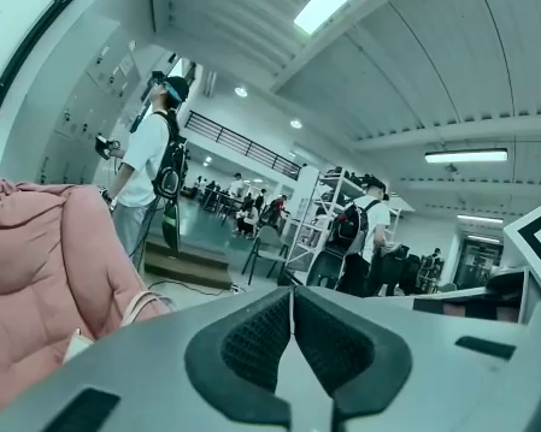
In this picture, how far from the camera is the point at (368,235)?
143.3cm
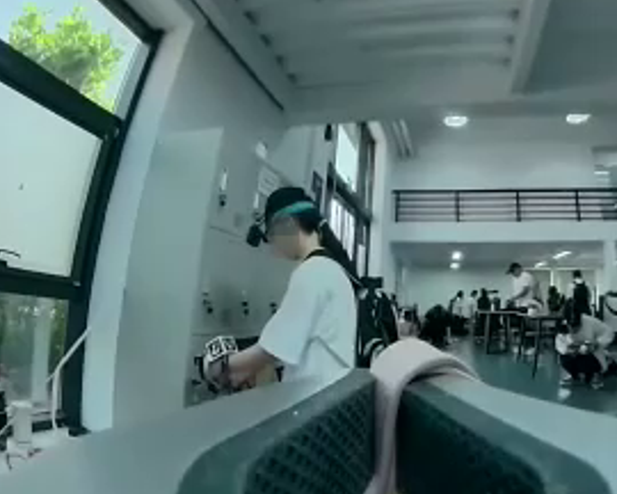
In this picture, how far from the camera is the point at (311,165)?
358.5cm
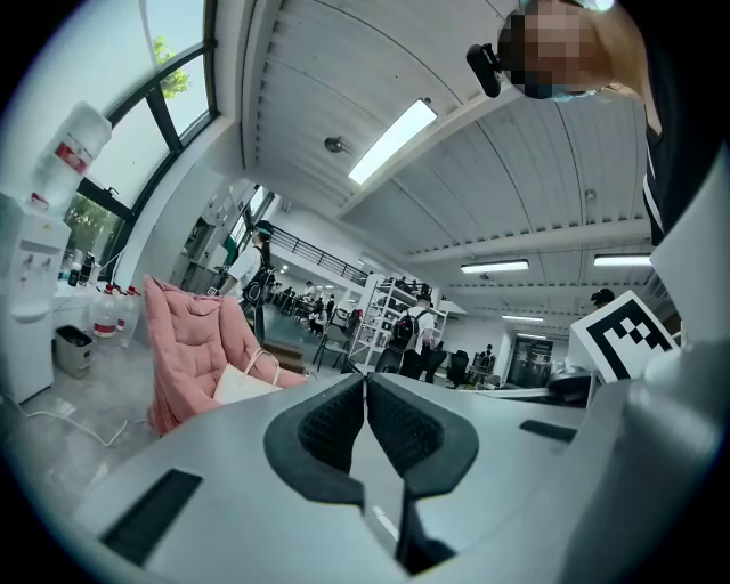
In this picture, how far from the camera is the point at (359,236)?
345.3cm
